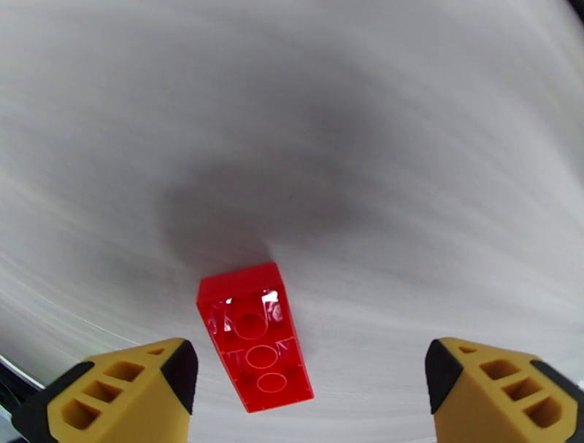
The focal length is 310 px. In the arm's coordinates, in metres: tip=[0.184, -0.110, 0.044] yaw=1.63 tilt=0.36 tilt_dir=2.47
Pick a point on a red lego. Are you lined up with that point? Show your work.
Red lego: at (254, 335)
Spot straight below the gripper: (296, 338)
Error right in the picture ≈ -0.015 m
Error up in the picture ≈ 0.004 m
Picture right, in the arm's axes = (cos(yaw), sin(yaw)) = (cos(1.63), sin(1.63)) = (-0.059, 0.998)
Picture up, in the arm's axes = (-sin(yaw), cos(yaw)) = (-0.998, -0.059)
Move = error right · picture right + error up · picture up = -0.015 · (-0.059, 0.998) + 0.004 · (-0.998, -0.059) = (-0.003, -0.015) m
New position = tip + move = (0.184, -0.110) + (-0.003, -0.015) = (0.181, -0.125) m
Distance to move = √((-0.003)² + (-0.015)²) = 0.015 m
Lined up (within 0.02 m)? 0.015 < 0.02, so yes
